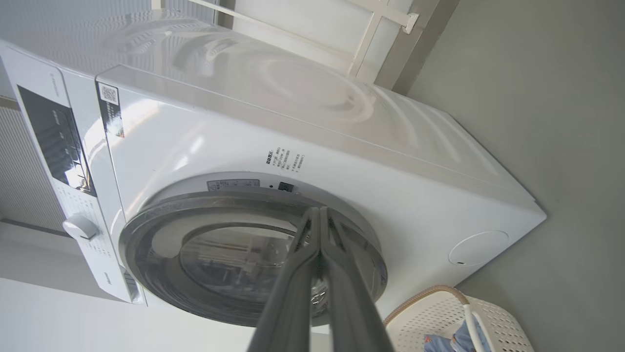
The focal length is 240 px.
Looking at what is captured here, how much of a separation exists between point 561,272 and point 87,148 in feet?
2.373

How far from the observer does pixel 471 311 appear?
354mm

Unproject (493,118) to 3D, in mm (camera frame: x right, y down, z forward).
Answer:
(432, -132, 566)

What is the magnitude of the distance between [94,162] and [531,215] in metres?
0.634

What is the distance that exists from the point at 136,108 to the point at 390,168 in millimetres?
301

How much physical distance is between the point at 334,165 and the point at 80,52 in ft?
1.133

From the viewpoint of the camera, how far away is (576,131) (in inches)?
15.72

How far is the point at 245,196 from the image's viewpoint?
0.292m

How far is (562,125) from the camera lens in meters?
0.425

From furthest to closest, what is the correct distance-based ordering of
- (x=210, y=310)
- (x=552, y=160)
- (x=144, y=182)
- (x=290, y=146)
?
(x=210, y=310) → (x=552, y=160) → (x=144, y=182) → (x=290, y=146)

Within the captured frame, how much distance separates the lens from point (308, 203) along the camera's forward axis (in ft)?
0.999

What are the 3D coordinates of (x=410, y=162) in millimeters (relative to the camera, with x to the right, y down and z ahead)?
(134, -16, 329)

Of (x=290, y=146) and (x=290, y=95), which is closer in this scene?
(x=290, y=146)

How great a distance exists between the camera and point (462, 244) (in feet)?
1.342

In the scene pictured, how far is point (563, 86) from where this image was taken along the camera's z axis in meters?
0.434

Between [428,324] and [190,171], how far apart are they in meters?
0.580

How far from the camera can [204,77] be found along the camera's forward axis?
325 mm

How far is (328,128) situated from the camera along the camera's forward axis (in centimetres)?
32.6

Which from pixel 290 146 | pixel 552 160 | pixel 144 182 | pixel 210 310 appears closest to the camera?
pixel 290 146

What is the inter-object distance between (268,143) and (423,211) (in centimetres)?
24.3

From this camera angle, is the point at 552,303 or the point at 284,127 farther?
the point at 552,303

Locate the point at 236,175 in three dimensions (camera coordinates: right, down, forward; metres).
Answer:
(-0.097, 0.001, 0.315)

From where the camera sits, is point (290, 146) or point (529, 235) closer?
point (290, 146)
